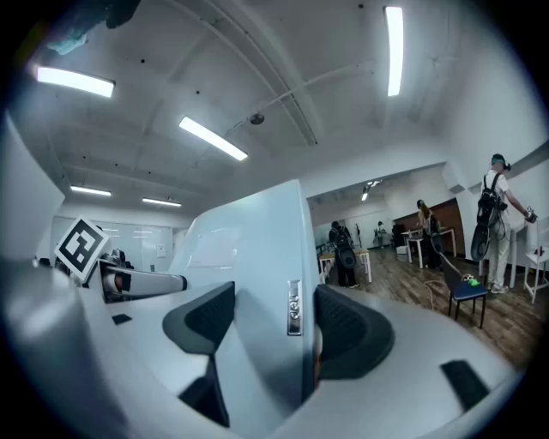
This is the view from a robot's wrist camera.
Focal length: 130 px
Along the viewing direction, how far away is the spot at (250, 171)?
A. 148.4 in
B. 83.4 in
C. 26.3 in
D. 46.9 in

A. 148.4 in

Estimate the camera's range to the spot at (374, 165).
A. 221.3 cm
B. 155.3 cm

A. 221.3 cm

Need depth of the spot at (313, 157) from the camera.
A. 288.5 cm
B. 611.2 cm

A. 288.5 cm

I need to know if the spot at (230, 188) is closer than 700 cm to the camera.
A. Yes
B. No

A. Yes

